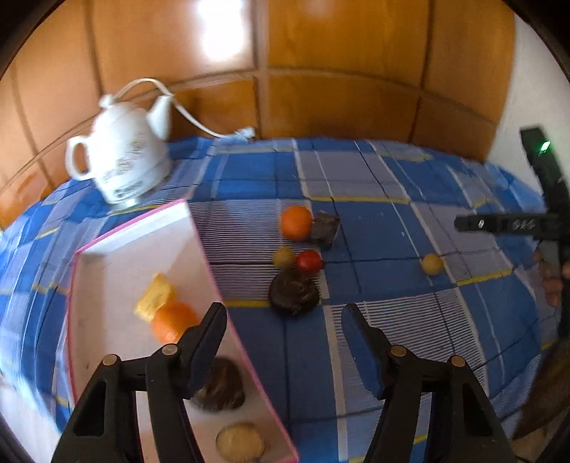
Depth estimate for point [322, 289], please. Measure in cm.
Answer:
20.9 cm
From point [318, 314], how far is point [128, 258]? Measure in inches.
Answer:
9.2 in
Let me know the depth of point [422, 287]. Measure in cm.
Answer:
20.7 cm
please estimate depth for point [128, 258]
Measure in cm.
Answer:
22.5 cm
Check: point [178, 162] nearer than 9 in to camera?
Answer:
no
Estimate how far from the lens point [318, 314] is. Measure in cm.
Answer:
19.1 cm
